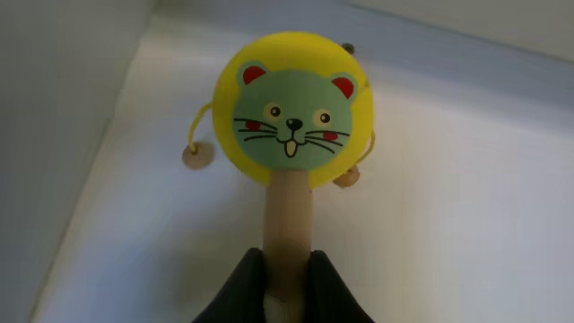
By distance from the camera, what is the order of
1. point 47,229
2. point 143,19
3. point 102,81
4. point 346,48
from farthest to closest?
point 346,48
point 143,19
point 102,81
point 47,229

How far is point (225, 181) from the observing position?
0.14 m

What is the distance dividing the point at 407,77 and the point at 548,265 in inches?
5.03

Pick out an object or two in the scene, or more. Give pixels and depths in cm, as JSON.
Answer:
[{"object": "yellow hand drum toy", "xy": [294, 117], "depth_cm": 8.4}]

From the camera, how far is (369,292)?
131 mm

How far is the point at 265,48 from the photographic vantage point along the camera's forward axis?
0.08m

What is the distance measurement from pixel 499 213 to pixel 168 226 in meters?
0.17

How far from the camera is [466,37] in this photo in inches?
8.01

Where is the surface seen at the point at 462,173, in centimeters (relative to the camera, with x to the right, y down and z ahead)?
(10.0, 0.5, 16.5)

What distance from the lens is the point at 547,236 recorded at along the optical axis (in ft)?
0.53

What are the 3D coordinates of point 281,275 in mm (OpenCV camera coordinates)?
(-1, 32, 84)

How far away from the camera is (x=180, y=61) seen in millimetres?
153

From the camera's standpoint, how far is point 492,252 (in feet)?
0.50

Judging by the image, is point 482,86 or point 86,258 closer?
point 86,258

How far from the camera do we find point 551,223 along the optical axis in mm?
165

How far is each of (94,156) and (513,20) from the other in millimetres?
254

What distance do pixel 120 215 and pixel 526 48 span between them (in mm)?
276

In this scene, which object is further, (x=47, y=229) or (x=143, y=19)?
(x=143, y=19)
